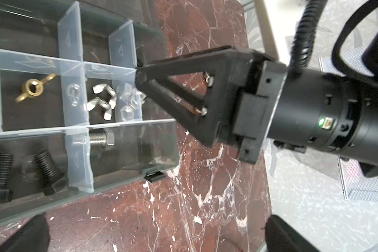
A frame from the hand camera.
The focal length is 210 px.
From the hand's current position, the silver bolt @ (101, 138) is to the left.
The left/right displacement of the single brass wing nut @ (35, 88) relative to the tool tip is 133 millimeters left.
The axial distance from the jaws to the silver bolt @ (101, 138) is 162 millimeters.
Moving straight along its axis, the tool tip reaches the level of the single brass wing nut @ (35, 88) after 159 millimeters.
